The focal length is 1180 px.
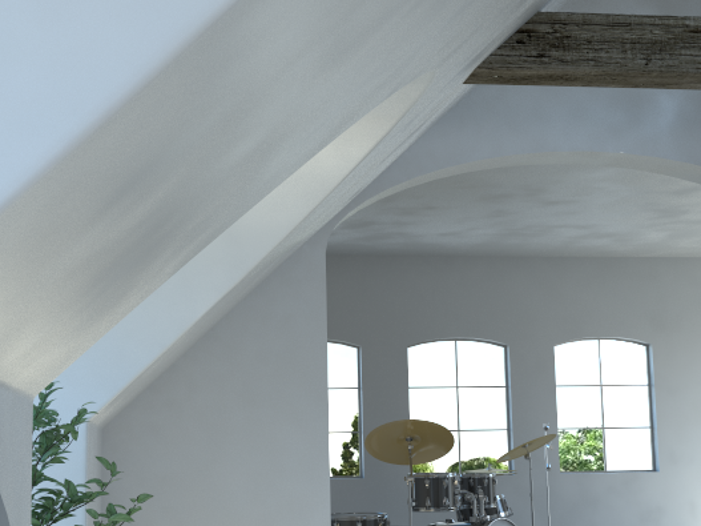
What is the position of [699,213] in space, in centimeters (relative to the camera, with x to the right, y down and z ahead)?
(269, -38, 920)

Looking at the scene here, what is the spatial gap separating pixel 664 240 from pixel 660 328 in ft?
3.83

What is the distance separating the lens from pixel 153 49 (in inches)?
39.2

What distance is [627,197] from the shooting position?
8541 millimetres

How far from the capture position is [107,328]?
2.22m

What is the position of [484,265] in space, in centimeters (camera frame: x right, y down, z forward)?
(125, 3, 1102)

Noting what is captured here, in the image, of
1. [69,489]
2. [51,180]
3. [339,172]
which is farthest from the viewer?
[339,172]

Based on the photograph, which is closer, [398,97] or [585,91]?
[398,97]

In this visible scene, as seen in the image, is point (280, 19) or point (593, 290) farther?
point (593, 290)

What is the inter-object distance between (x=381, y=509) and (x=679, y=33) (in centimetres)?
675

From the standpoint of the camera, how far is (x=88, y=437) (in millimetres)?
4089

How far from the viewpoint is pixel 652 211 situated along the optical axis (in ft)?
29.7

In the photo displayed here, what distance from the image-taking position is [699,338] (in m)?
11.2

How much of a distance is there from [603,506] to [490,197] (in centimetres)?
385

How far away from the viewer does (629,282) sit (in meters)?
11.2

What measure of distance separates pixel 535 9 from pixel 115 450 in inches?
103

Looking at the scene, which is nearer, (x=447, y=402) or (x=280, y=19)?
(x=280, y=19)

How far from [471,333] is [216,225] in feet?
28.9

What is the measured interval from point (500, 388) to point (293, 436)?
19.3 feet

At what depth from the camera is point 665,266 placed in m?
11.3

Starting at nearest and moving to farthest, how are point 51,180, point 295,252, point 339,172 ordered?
1. point 51,180
2. point 339,172
3. point 295,252

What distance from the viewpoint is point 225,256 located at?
4067mm

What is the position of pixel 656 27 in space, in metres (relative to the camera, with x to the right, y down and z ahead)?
(1.17, -0.90, 4.56)
